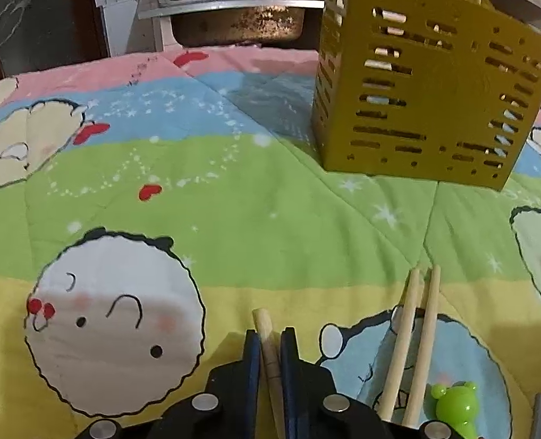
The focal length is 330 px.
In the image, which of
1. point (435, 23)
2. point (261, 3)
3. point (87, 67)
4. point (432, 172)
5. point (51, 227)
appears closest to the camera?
point (435, 23)

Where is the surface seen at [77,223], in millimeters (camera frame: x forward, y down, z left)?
(167, -1, 111)

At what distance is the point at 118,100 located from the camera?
270 millimetres

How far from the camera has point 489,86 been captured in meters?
0.159

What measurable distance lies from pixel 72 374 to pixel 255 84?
265 mm

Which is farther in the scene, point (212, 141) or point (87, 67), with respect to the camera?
point (87, 67)

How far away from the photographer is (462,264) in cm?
15.7

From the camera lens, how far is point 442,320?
0.134 meters

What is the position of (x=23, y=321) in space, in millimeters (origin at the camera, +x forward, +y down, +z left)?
(122, 46, 122)

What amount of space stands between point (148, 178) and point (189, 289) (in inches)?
3.37

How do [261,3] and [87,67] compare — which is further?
[261,3]

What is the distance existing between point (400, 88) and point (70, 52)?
1521 mm

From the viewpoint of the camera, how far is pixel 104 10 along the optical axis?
41.58 inches

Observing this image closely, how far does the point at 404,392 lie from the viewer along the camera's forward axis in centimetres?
11.2

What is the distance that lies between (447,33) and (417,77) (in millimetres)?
33

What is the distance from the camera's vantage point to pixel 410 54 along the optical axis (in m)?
0.152

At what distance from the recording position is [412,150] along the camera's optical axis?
0.647 feet

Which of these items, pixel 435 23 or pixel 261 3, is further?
pixel 261 3

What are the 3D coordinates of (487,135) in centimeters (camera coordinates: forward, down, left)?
(18.3, -6.2, -14.6)

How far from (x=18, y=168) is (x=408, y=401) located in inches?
11.67

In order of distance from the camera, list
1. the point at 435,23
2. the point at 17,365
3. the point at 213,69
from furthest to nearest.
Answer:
the point at 213,69, the point at 435,23, the point at 17,365

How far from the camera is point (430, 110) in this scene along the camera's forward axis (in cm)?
17.6
